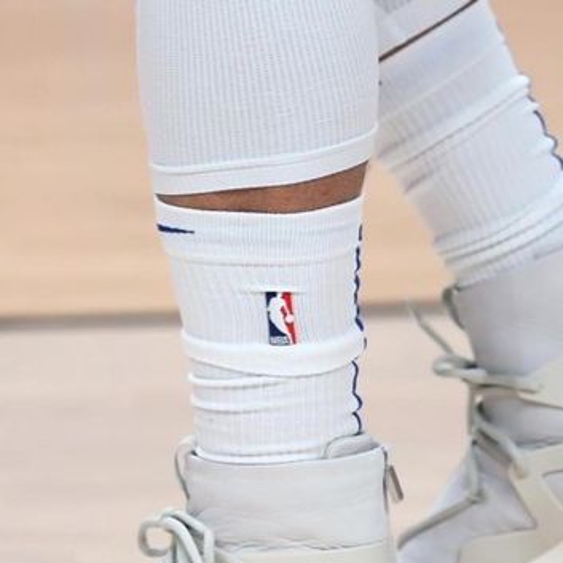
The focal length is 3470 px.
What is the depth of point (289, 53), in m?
1.93
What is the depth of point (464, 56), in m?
2.12
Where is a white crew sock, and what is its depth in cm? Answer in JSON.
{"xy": [268, 327], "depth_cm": 196.6}
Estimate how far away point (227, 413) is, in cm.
198.7
